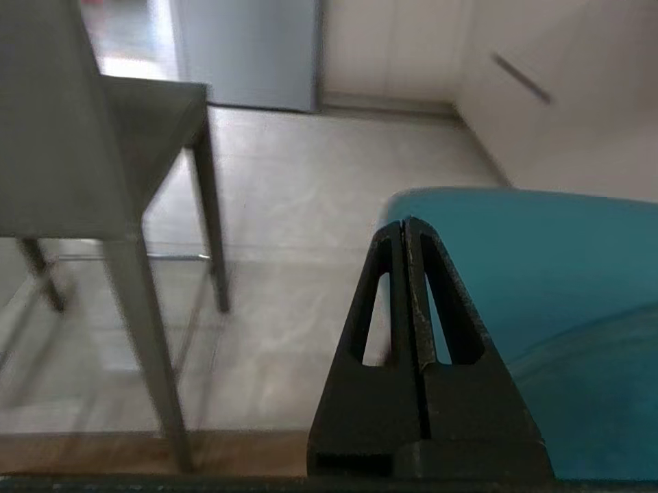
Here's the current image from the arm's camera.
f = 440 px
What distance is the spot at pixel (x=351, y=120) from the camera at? That's 222.3 cm.
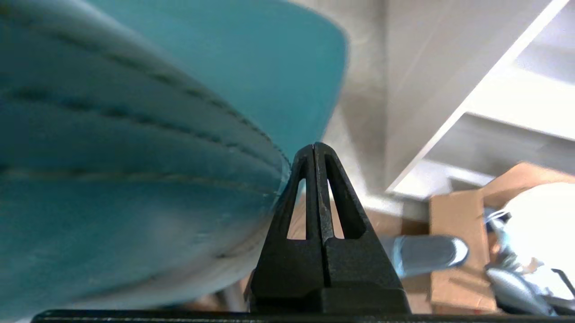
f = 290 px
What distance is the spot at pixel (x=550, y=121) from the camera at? That's 50.8 cm.
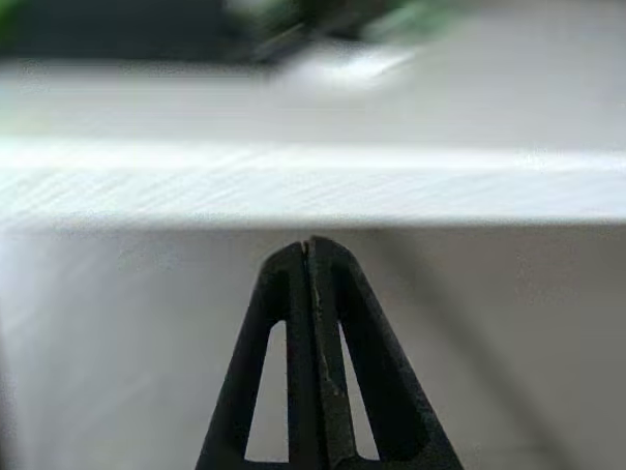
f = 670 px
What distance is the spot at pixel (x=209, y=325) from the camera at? That's 164.9 cm.
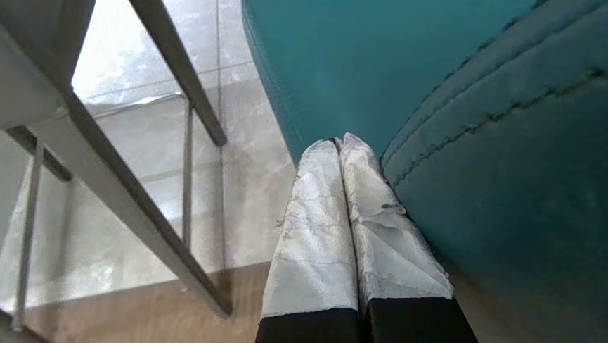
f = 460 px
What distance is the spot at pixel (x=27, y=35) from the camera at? That's 39.8 cm.
